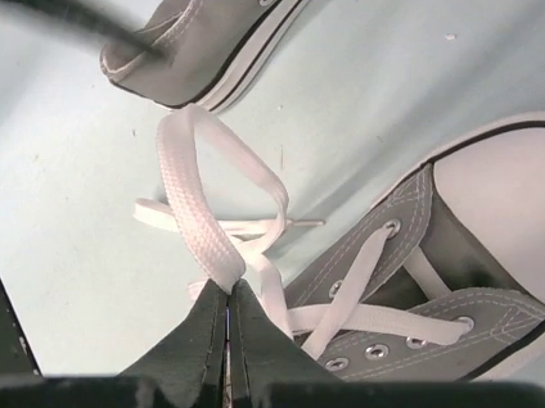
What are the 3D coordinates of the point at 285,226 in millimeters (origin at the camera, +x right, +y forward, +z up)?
(7, 273, -12)

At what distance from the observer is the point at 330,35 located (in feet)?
0.911

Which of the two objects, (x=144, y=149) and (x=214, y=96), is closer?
(x=214, y=96)

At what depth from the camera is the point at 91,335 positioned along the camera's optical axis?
349 millimetres

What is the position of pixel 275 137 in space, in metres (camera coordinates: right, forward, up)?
(0.001, 0.290, 0.037)

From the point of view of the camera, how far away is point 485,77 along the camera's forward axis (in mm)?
239

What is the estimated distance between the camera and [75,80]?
0.377m

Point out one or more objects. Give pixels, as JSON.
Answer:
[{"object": "lace", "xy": [201, 213]}]

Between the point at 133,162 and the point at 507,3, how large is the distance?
23.4cm

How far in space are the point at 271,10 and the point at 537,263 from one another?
170mm

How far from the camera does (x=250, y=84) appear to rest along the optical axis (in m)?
0.301

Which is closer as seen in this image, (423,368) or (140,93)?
(423,368)

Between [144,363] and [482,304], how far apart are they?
14.9cm

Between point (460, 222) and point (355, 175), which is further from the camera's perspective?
point (355, 175)

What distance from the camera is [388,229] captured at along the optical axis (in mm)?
206

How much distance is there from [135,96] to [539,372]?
28.4 centimetres

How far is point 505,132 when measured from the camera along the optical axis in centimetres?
20.0

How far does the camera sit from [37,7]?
0.306ft
